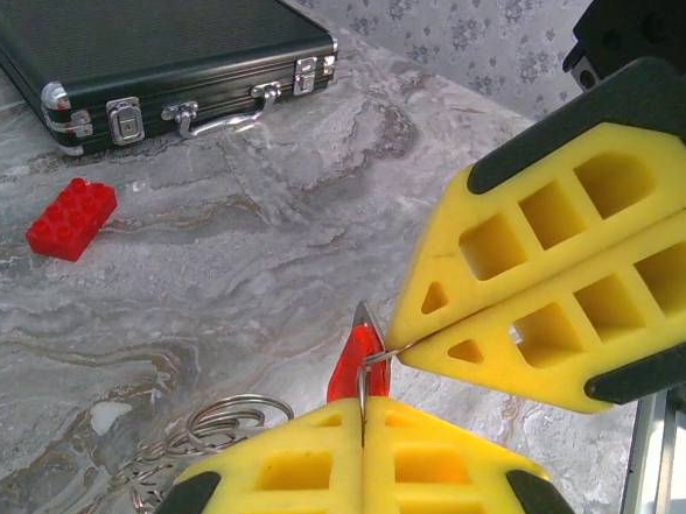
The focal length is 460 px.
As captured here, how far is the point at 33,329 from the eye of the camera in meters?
0.29

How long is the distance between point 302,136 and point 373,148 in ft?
0.25

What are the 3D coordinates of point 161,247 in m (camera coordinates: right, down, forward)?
(-0.140, -0.007, 0.355)

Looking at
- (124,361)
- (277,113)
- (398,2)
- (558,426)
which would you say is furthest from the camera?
(398,2)

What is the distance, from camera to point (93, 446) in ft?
0.84

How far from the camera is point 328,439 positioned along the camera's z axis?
0.240 ft

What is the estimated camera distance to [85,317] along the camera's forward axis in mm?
307

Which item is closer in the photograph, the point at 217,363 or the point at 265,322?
the point at 217,363

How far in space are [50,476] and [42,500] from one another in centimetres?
1.2

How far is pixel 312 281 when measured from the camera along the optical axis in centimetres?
36.2

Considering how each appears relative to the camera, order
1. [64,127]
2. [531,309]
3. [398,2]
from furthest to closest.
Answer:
[398,2] > [64,127] > [531,309]

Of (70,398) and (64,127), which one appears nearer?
(70,398)

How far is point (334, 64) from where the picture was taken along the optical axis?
51.5 centimetres

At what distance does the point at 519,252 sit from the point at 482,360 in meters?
0.02

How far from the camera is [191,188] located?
0.40 metres

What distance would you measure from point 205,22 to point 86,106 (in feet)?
0.56

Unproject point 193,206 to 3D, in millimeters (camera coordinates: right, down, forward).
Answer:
(-127, -43, 389)

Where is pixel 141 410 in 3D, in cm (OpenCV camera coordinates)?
(-12.0, 9.2, 27.5)

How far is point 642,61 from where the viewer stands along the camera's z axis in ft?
0.25

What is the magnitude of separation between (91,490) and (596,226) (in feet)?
0.90

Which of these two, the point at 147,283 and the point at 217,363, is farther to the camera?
the point at 147,283

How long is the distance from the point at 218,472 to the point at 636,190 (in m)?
0.08

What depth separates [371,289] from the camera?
14.49 inches
